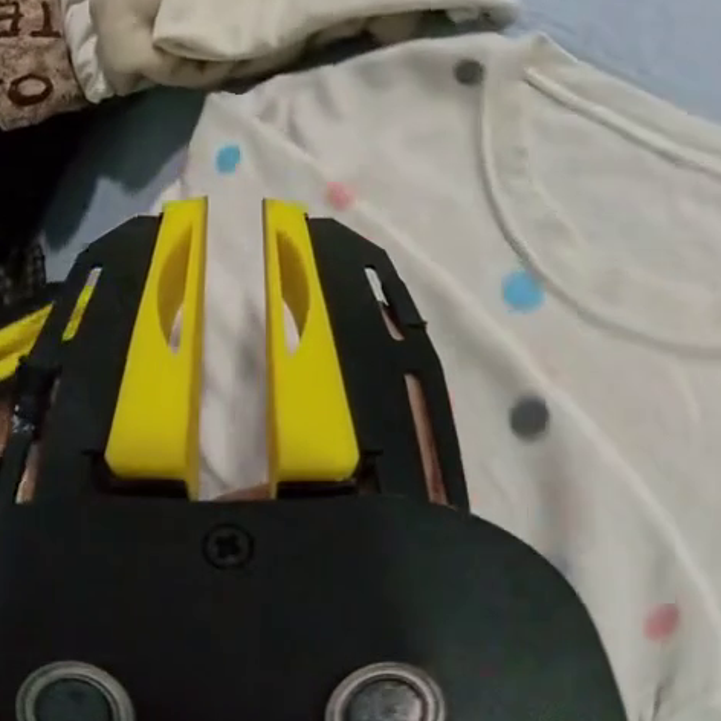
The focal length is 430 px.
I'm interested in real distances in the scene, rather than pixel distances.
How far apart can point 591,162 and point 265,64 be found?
21.1 cm

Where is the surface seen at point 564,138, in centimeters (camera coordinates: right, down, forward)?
(10.7, -9.8, 18.4)

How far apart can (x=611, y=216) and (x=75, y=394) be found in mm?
211

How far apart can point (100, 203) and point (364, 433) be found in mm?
369

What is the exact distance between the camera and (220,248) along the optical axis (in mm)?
236

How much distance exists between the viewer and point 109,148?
32.0 cm

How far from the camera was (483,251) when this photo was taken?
0.20m

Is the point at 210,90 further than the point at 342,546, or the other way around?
the point at 210,90

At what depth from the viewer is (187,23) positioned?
191mm

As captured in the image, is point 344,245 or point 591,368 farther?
point 591,368

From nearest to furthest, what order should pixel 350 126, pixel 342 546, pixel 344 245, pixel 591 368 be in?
1. pixel 342 546
2. pixel 344 245
3. pixel 591 368
4. pixel 350 126

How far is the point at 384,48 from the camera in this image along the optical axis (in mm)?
211

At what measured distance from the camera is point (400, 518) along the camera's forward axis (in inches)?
2.40

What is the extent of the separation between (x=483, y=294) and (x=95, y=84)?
289mm

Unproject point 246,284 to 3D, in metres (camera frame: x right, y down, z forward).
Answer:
(-0.063, -0.041, 0.229)

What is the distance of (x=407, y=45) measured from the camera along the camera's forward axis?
198 millimetres

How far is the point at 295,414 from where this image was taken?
73 mm

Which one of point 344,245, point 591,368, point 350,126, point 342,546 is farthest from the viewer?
point 350,126

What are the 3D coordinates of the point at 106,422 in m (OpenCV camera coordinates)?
(-0.041, 0.012, 0.063)

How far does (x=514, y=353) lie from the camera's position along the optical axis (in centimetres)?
18.0

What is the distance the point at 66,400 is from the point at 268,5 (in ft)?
0.90

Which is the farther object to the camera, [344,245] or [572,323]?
[572,323]
